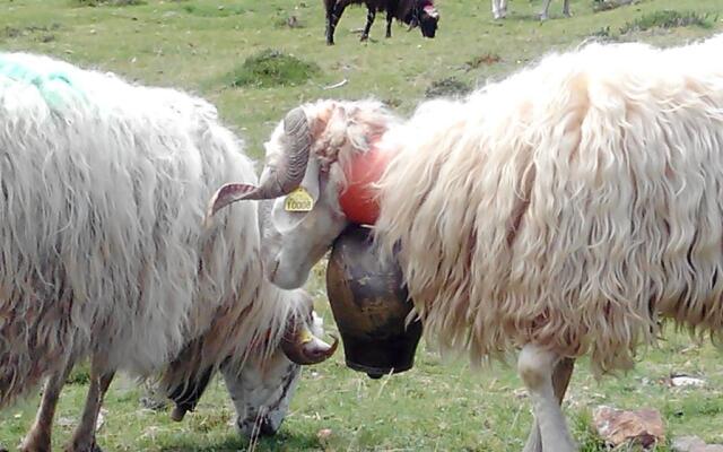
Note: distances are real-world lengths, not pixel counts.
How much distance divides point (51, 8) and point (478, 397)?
1618 cm

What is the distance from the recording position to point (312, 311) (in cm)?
575

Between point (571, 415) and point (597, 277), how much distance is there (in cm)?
170

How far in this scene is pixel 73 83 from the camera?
15.2 feet

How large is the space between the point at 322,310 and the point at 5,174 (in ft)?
10.3

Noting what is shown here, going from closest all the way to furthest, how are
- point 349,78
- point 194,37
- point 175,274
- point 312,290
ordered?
point 175,274, point 312,290, point 349,78, point 194,37

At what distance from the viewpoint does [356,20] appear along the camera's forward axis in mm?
22969

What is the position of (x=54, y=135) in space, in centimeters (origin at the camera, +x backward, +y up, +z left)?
(-442, 32, 107)

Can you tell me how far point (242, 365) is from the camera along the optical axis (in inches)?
218

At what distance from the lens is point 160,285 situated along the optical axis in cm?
478

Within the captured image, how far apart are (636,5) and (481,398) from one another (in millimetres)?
14523

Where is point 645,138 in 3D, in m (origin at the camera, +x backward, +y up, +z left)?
(-3.78, 0.26, -0.85)

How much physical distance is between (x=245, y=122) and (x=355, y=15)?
1273cm

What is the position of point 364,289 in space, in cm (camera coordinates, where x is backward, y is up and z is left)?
(-434, -22, -1)

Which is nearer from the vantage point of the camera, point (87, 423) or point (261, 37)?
point (87, 423)

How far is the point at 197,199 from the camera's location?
15.9 ft

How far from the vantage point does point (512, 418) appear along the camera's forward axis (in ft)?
18.1

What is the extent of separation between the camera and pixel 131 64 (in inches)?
592

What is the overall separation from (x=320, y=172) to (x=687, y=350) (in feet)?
9.27

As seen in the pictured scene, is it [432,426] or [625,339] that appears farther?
[432,426]

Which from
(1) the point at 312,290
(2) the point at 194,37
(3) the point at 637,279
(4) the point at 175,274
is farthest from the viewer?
(2) the point at 194,37

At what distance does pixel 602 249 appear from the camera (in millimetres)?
3742

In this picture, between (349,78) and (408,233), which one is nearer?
(408,233)
